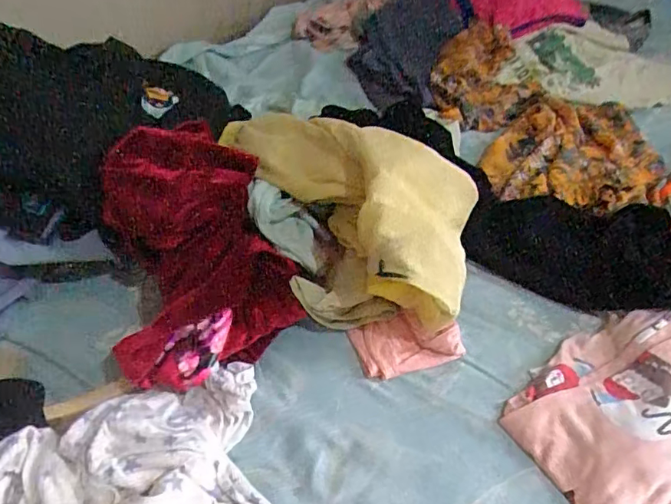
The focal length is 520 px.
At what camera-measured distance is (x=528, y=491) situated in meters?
0.467

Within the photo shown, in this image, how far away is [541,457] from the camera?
478mm

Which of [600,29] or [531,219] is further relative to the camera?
[600,29]

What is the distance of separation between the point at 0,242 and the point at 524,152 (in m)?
0.712

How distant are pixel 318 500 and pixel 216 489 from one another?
0.092 meters

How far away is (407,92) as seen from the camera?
0.865m

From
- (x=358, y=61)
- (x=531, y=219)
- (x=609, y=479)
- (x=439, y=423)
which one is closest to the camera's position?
(x=609, y=479)

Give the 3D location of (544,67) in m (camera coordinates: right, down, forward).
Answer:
(0.371, -0.329, 0.921)

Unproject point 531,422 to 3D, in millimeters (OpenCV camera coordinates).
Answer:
(187, 162, 492)

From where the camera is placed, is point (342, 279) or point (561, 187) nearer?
point (342, 279)

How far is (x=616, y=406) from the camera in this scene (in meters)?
0.495

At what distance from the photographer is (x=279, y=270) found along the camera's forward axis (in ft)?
1.954

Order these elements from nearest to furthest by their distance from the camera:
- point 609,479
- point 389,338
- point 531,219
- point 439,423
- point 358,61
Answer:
point 609,479
point 439,423
point 389,338
point 531,219
point 358,61

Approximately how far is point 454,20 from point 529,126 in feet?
0.783

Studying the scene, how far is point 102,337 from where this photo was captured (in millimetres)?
603

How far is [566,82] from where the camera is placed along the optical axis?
3.019 ft

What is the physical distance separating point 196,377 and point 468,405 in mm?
273

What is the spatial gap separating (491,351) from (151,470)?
1.185ft

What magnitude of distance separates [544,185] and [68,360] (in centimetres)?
64.0

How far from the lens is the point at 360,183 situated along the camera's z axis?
587 mm

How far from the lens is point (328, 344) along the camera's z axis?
22.87 inches

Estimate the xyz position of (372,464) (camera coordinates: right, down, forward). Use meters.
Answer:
(0.035, 0.200, 0.487)

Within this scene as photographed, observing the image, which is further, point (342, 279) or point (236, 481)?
point (342, 279)
